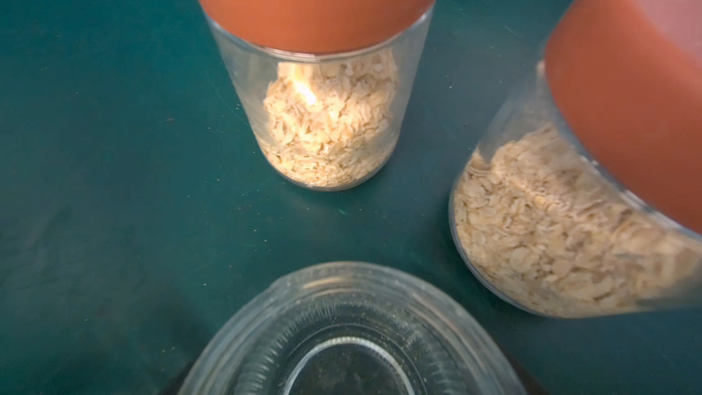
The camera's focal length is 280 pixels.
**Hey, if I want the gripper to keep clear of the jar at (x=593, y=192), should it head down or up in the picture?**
down

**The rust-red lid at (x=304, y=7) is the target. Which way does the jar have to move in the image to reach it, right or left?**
left

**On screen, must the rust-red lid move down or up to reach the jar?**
down

